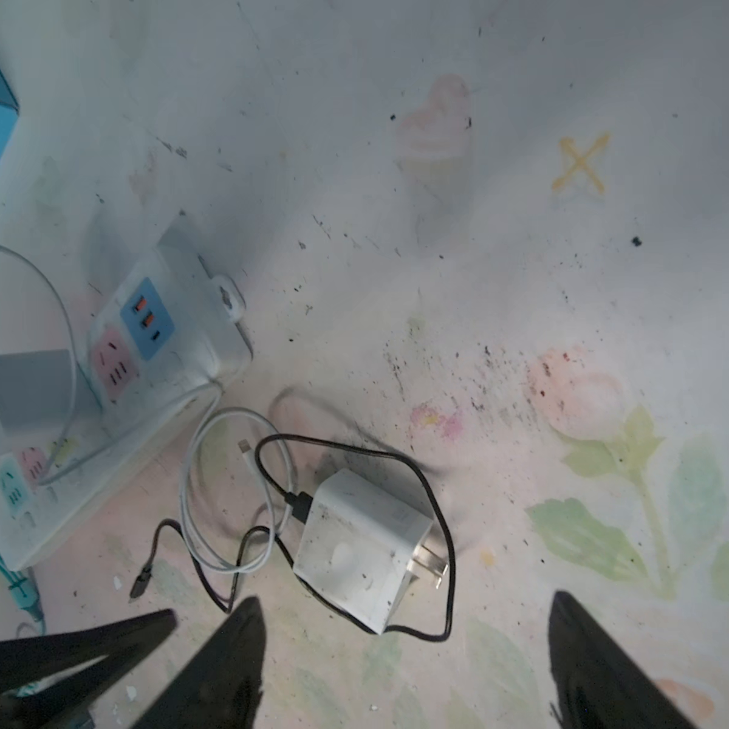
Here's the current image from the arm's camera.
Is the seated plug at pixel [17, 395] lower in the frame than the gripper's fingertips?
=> No.
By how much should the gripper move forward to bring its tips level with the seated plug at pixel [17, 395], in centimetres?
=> 13.8cm forward.
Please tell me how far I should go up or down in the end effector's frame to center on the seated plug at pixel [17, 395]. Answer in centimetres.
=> For the arm to point straight at the seated plug at pixel [17, 395], its up/down shift in the gripper's frame is 2.4cm down.
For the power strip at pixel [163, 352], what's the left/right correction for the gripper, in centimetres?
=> Roughly 13.6cm to the left for the power strip at pixel [163, 352].
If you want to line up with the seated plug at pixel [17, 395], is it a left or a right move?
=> Left, judging by the image.
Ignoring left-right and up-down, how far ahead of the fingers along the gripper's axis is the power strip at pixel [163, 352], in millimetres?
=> 152mm ahead.
